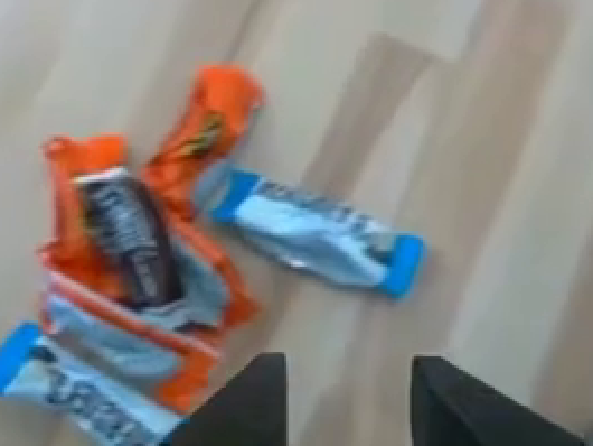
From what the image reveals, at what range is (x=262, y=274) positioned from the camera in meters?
0.32

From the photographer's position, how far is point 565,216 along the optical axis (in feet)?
1.09

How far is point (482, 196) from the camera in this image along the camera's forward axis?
334 mm

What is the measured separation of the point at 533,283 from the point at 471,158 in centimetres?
6.4

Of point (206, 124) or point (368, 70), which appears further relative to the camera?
point (368, 70)

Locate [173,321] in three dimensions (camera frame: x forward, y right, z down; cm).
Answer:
(29.6, -5.1, 4.1)

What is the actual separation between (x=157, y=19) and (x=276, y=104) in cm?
7.2

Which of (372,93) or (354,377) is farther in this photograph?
(372,93)

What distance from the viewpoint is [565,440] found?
0.08 metres

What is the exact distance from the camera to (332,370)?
1.033ft

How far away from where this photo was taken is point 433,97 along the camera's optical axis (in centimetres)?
34.5

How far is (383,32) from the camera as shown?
1.156ft

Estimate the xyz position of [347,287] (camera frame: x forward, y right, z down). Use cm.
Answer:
(32.3, 2.3, 2.9)

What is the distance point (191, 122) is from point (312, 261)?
0.270 ft

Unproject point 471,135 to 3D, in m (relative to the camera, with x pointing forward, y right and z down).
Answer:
(0.341, 0.081, -0.040)

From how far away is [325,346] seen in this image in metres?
0.32

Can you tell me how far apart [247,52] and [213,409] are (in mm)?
285

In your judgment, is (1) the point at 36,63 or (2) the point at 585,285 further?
(1) the point at 36,63

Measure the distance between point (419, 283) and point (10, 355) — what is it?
18.0 cm

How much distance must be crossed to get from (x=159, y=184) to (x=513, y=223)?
0.16 metres

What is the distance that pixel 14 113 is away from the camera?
1.119 feet
